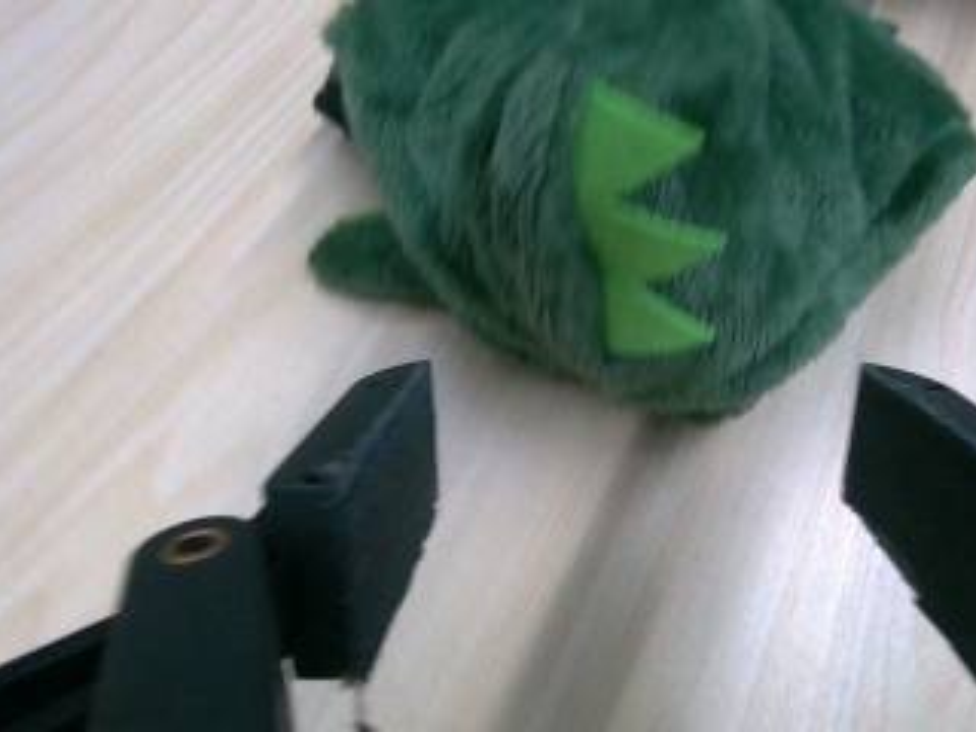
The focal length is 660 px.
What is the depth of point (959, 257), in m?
0.201
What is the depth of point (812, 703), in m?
0.145
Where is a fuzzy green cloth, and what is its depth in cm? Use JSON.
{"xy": [669, 169], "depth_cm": 12.3}
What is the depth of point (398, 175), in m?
0.154
